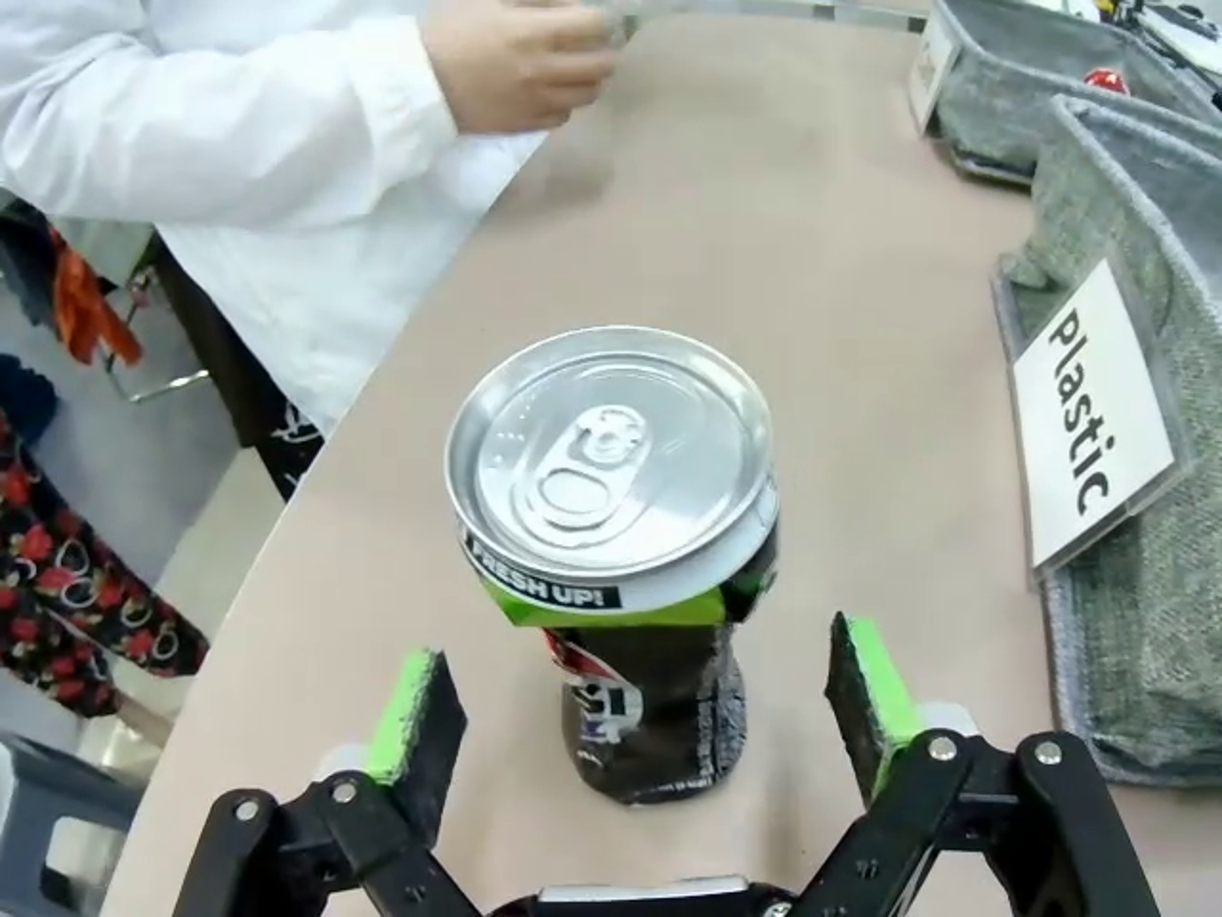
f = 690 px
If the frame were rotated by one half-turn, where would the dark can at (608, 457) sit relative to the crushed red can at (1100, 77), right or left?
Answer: right
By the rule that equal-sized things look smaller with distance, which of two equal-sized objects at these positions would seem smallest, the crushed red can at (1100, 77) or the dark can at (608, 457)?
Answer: the crushed red can
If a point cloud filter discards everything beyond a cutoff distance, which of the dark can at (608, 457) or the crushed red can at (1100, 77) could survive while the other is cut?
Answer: the dark can
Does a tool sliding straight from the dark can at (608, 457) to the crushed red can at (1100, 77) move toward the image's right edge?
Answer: yes
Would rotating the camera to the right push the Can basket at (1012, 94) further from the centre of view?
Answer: no
